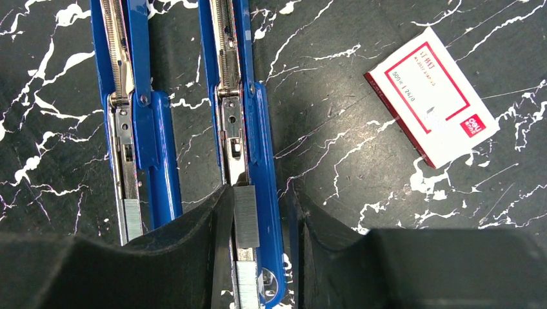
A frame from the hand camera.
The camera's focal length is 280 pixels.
Hey, is the hand aimed at the small white staple box at pixel <422, 87> to within about 5cm? (Y/N)
Answer: N.
so is the red label at pixel <473, 125> left of the tool tip or what
(Y/N)
Answer: N.
Looking at this photo, what's the depth of the small white staple box at pixel <422, 87>? In cm, please.
Answer: 15.2cm.
How far forward must the end effector still travel before its fingertips draw level with the red label at pixel <473, 125>? In cm, please.
Answer: 2.6cm.
